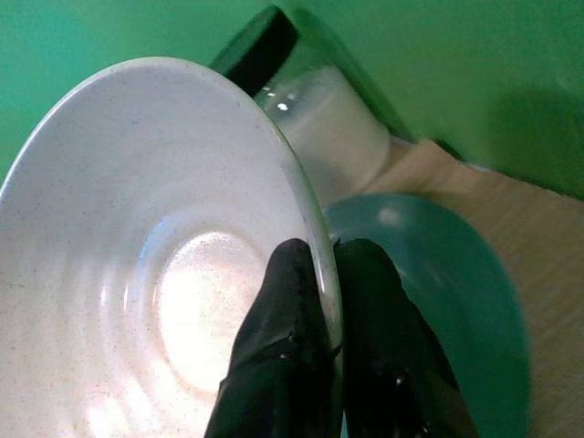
A straight line from the surface at (161, 49) to the surface at (151, 79) would be 289 mm long.
Of the two, the surface at (161, 49) and the surface at (198, 421), the one nearest the camera is the surface at (198, 421).
In this image, the depth of the surface at (274, 337) is roughly 61 mm.
The surface at (241, 206) lies at roughly 130 mm from the camera.
